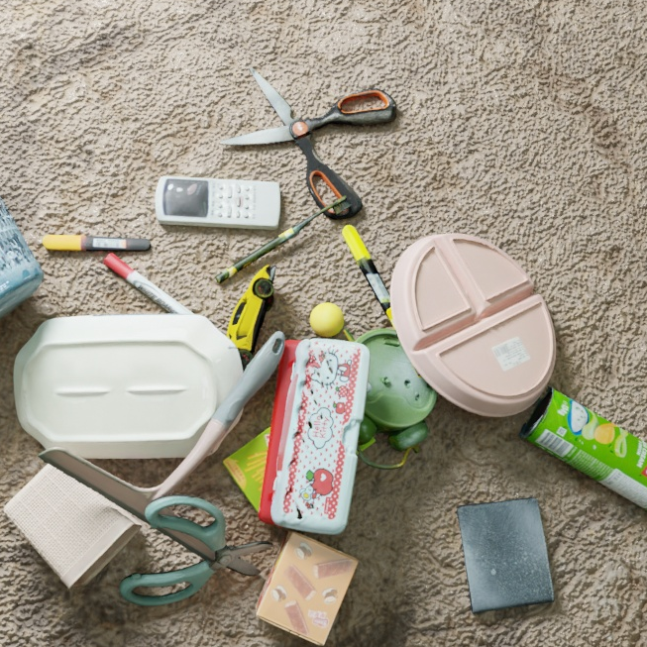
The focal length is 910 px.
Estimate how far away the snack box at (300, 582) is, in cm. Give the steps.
Edge pixels: (325, 544), (287, 631)
Actual size across the view ≈ 10.3 cm
Size in the image = √((325 − 287)² + (631 − 544)²) = 95 px
Distance = focal length × actual size ÷ size in the image = 910 × 10.3 ÷ 95 = 98.7 cm
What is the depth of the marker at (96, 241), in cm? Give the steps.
Edge pixels: (42, 243), (150, 243)
Actual size across the view ≈ 12.8 cm
Size in the image = 150 − 42 = 108 px
Distance = focal length × actual size ÷ size in the image = 910 × 12.8 ÷ 108 = 107.9 cm
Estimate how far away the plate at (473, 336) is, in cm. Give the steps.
Edge pixels: (473, 236), (473, 413)
Actual size across the view ≈ 20.3 cm
Size in the image = 413 − 236 = 177 px
Distance = focal length × actual size ÷ size in the image = 910 × 20.3 ÷ 177 = 104.4 cm
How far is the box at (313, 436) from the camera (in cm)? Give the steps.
Edge pixels: (329, 338), (301, 531)
Actual size across the view ≈ 20.8 cm
Size in the image = √((329 − 301)² + (531 − 338)²) = 195 px
Distance = focal length × actual size ÷ size in the image = 910 × 20.8 ÷ 195 = 97.1 cm
